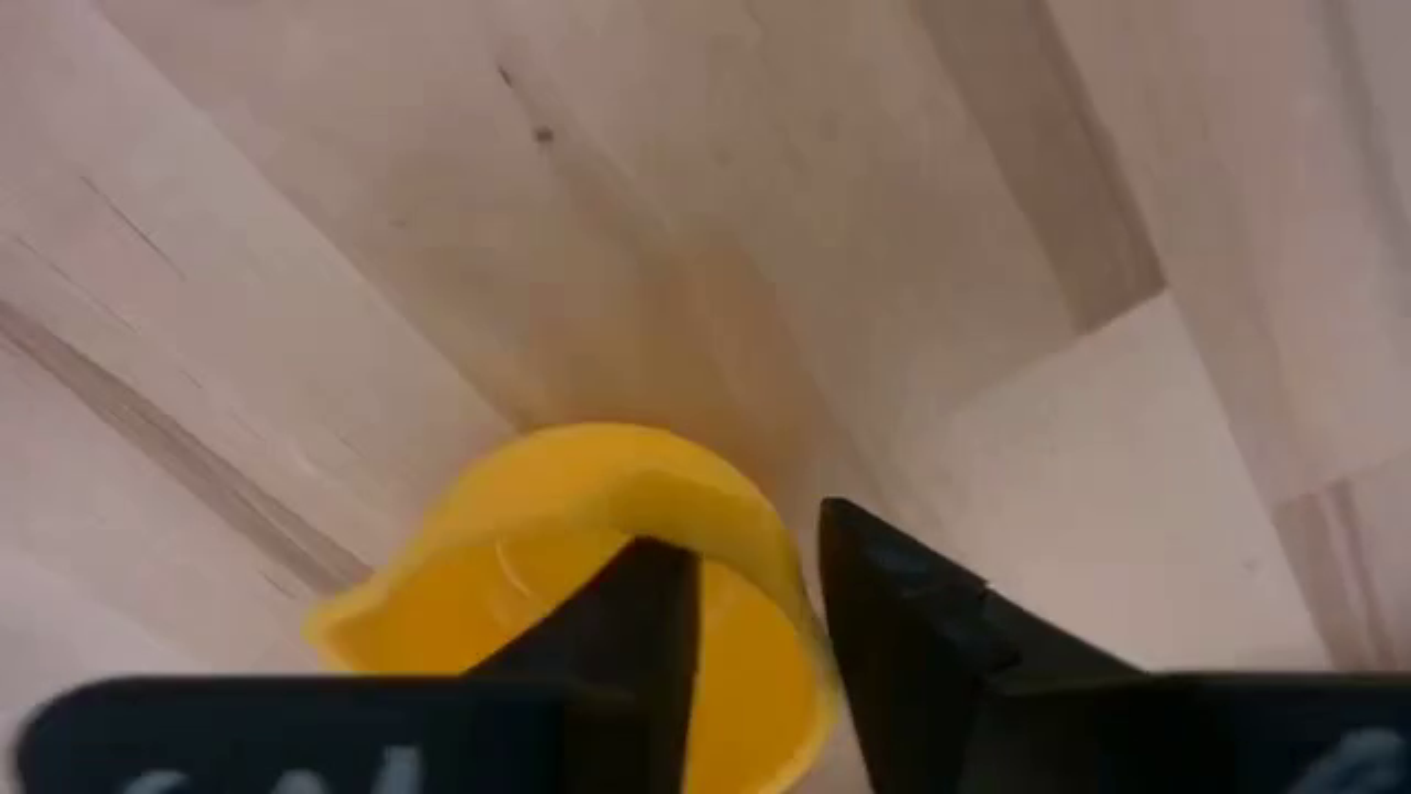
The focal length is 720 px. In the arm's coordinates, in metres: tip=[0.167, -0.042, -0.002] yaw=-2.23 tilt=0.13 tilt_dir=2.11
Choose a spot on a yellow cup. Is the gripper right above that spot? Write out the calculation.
Yellow cup: pixel (585, 486)
Spot straight below the gripper: (766, 499)
Error right in the image ~ -0.027 m
Error up in the image ~ 0.010 m
Image right, in the arm's axes = (cos(yaw), sin(yaw)) = (cos(-2.23), sin(-2.23)) = (-0.612, -0.790)
Image up, in the arm's axes = (-sin(yaw), cos(yaw)) = (0.790, -0.612)
Move = error right * image right + error up * image up = -0.027 * (-0.612, -0.790) + 0.010 * (0.790, -0.612) = (0.024, 0.015) m
Target = tip + move = (0.167, -0.042) + (0.024, 0.015) = (0.191, -0.027) m
Distance to move = sqrt(0.024**2 + 0.015**2) = 0.028 m
Lined up (within 0.02 m)? 0.028 >= 0.02, so no
